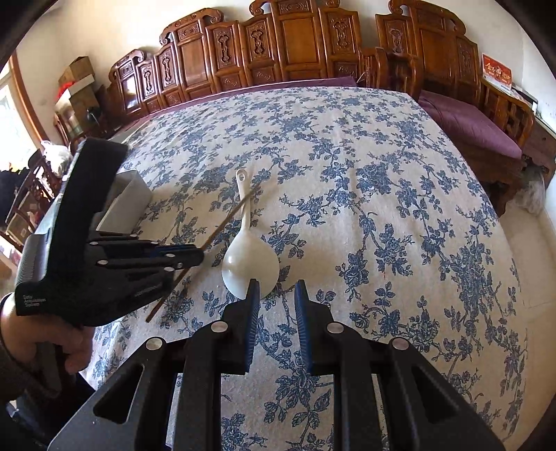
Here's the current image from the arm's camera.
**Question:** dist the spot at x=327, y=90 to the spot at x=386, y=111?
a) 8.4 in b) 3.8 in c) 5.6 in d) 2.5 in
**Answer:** a

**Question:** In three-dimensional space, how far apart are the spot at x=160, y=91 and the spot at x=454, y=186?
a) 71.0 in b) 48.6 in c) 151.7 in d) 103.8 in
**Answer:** a

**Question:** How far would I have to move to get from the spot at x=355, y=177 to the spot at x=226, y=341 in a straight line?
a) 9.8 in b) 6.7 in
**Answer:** a

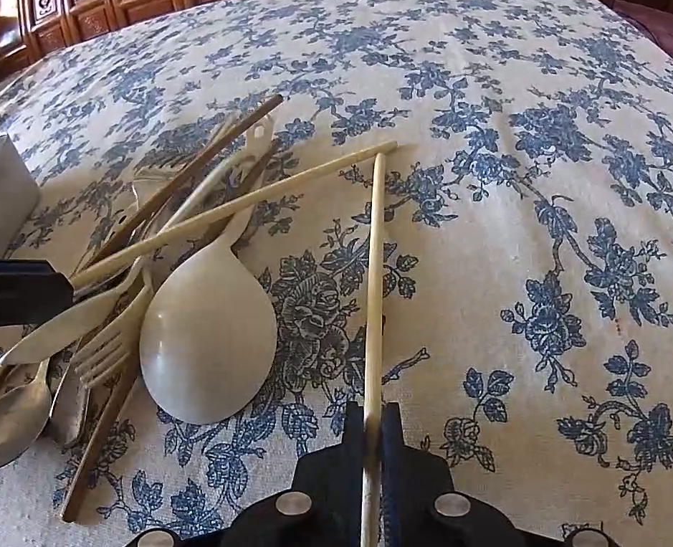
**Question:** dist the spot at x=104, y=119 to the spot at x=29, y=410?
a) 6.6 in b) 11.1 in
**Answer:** b

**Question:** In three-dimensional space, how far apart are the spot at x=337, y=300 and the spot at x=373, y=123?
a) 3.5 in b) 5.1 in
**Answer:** b

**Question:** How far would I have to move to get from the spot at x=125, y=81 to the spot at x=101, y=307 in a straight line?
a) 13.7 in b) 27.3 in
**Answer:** a

